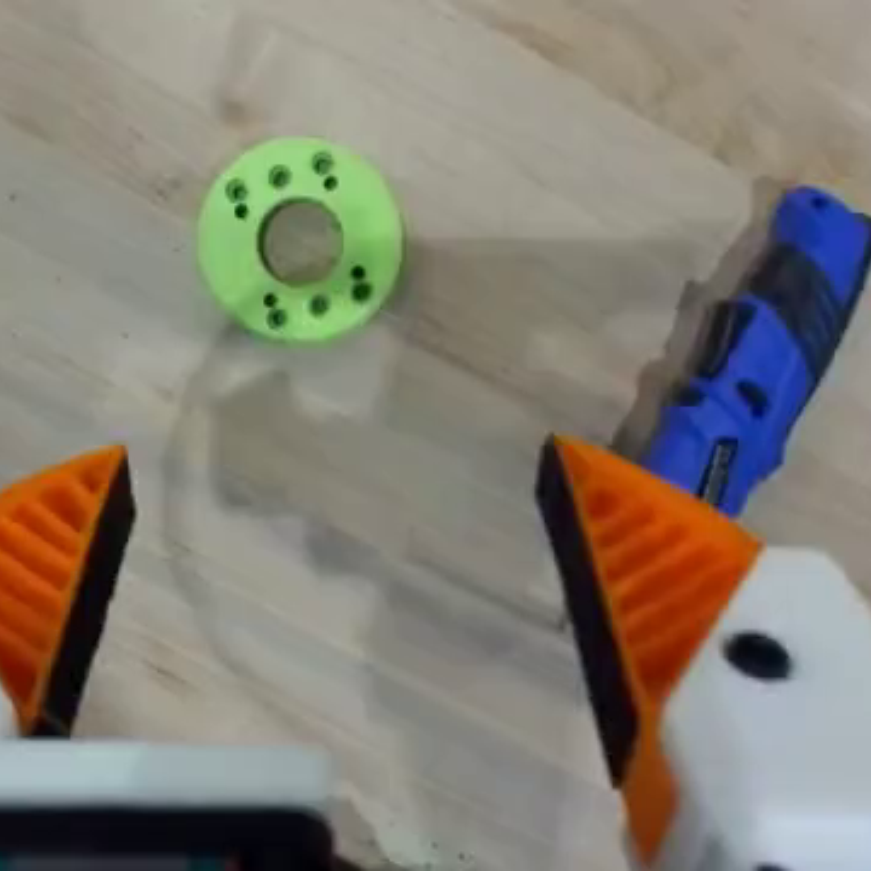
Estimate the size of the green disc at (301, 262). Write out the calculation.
True size ≈ 8.6 cm
Edges: (301, 139), (301, 342)
Size in pixels = 342 - 139 = 203 px
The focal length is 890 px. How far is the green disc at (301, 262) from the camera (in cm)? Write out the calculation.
Depth = focal length · true size / size in pixels = 890 · 8.6 / 203 = 37.7 cm
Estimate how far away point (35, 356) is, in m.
0.412
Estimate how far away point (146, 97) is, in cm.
39.2
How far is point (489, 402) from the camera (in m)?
0.412
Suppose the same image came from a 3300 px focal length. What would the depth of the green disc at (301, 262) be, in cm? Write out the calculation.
Depth = focal length · true size / size in pixels = 3300 · 8.6 / 203 = 139.8 cm
